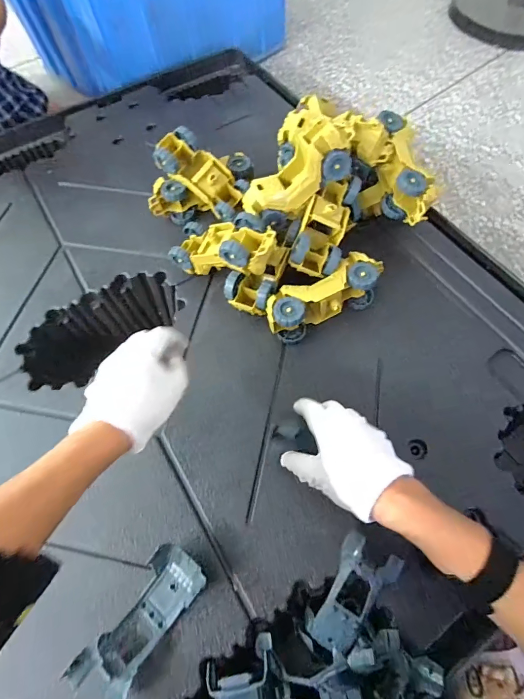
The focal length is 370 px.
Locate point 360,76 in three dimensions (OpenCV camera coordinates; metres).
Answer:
(0.270, -0.746, 0.944)

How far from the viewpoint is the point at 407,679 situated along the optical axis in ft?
1.202

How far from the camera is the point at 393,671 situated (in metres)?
0.375

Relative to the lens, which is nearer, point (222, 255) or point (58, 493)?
point (58, 493)

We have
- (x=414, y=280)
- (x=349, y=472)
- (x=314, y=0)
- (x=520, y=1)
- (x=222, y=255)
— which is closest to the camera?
(x=349, y=472)

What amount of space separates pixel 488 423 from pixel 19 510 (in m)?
0.466

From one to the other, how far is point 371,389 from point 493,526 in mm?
193

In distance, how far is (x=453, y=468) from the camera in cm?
43.3

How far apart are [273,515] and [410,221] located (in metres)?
0.419

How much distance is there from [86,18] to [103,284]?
1.912 ft

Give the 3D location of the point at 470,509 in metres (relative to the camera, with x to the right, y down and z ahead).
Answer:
(0.235, 0.178, 0.416)

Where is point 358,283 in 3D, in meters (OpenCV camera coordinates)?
(0.128, -0.088, 0.476)

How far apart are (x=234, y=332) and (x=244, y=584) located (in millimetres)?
289

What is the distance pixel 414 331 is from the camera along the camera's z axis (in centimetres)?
49.6

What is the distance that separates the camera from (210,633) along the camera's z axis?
0.394m

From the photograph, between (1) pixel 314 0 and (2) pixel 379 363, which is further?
(1) pixel 314 0

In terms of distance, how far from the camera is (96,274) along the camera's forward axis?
0.584m

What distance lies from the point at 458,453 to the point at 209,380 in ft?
1.042

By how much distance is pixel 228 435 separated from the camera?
46.9 centimetres

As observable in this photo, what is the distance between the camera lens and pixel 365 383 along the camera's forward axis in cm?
47.7

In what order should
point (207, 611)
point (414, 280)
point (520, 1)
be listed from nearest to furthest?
point (207, 611)
point (414, 280)
point (520, 1)

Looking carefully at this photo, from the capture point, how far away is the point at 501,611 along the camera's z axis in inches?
11.31

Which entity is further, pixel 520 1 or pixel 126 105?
pixel 520 1
